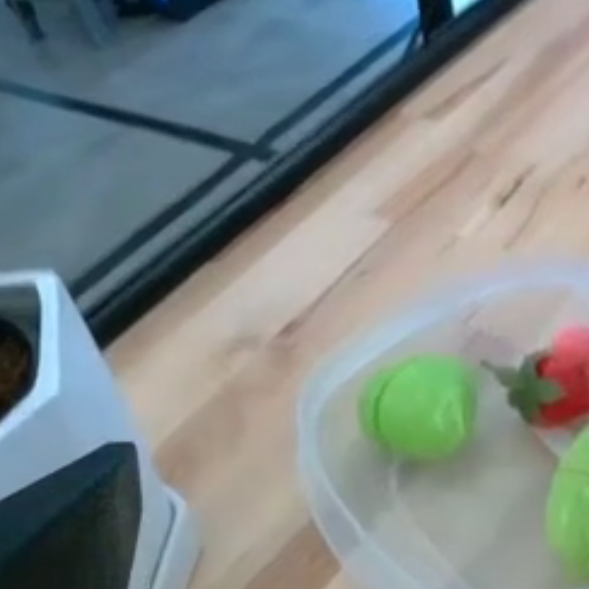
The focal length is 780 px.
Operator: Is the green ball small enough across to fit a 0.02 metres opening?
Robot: Nope
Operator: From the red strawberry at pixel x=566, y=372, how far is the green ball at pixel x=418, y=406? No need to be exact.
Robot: 0.07 metres
